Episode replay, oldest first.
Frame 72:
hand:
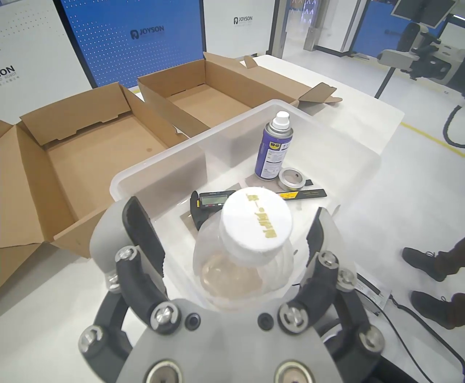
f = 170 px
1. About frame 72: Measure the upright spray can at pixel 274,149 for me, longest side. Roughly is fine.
Tip to tip, the upright spray can at pixel 274,149 measures about 12 centimetres.
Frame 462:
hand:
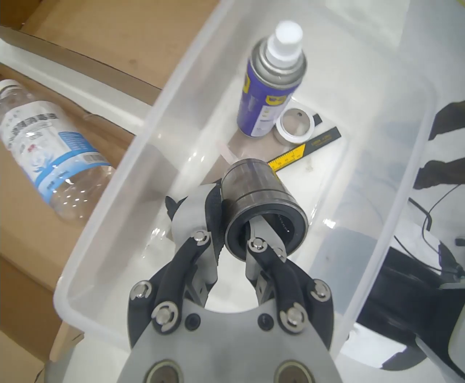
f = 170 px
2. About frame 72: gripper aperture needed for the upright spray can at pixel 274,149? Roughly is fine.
The upright spray can at pixel 274,149 is roughly 4 centimetres across.
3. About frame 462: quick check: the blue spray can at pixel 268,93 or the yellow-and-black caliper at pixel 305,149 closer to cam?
Weighing the blue spray can at pixel 268,93 against the yellow-and-black caliper at pixel 305,149 for camera distance, the nearer is the blue spray can.
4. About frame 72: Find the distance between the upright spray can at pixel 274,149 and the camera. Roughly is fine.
From where the picture was taken, the upright spray can at pixel 274,149 is about 26 centimetres away.
